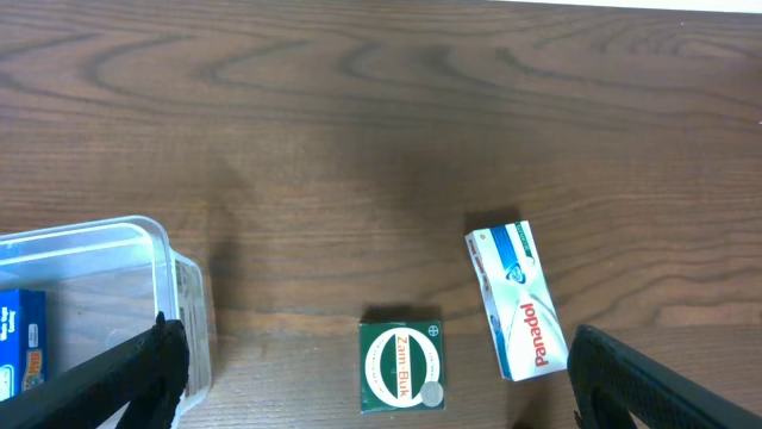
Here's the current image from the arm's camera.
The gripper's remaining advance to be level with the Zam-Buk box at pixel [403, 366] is 14.1 cm.
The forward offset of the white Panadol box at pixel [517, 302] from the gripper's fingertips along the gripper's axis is 17.5 cm.
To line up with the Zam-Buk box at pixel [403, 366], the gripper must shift right.
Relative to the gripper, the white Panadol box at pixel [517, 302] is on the right.
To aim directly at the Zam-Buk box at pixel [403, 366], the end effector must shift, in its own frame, down.
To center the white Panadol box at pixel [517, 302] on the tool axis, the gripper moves 10.9 cm right and 11.8 cm down.
